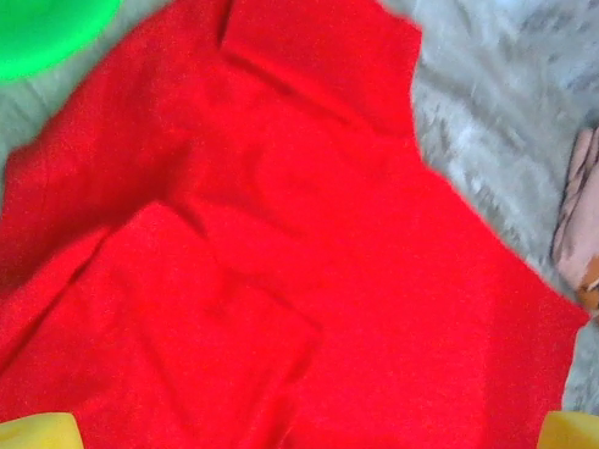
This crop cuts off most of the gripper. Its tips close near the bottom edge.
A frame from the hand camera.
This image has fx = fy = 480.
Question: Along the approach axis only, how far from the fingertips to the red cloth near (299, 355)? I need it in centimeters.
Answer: 21.8

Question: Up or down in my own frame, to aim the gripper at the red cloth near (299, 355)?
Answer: down

